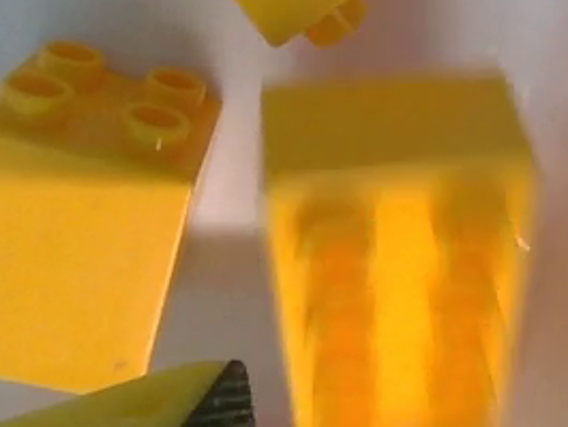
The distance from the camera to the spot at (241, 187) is fifteen centimetres.
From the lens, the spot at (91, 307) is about thirteen centimetres away.
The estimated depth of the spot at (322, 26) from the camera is eleven centimetres.
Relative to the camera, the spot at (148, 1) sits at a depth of fourteen centimetres.
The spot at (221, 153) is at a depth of fifteen centimetres.
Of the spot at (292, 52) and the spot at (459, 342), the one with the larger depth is the spot at (292, 52).
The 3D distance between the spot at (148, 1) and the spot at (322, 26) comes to four centimetres.
